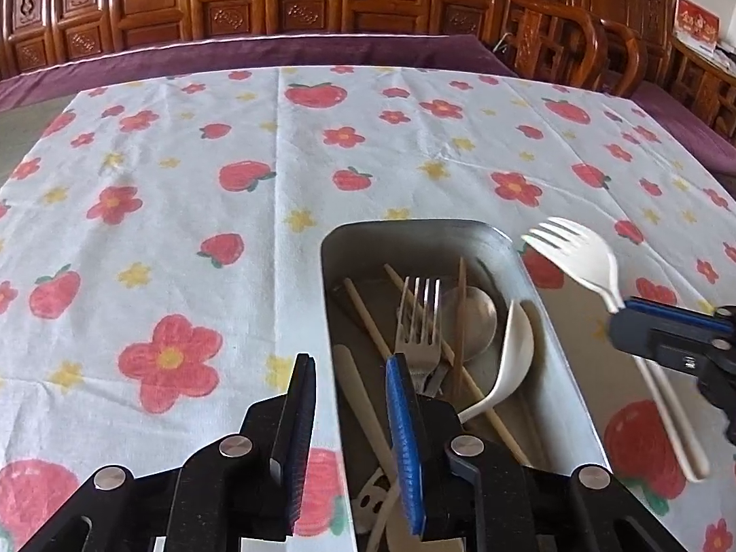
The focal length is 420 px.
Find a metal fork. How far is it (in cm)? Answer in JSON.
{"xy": [418, 326], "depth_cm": 24.6}
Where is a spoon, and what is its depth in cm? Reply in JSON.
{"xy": [516, 357], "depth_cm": 21.0}
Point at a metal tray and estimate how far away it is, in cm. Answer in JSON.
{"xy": [547, 415], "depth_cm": 20.6}
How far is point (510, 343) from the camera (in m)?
0.213
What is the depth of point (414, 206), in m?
0.356
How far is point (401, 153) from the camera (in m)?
0.415
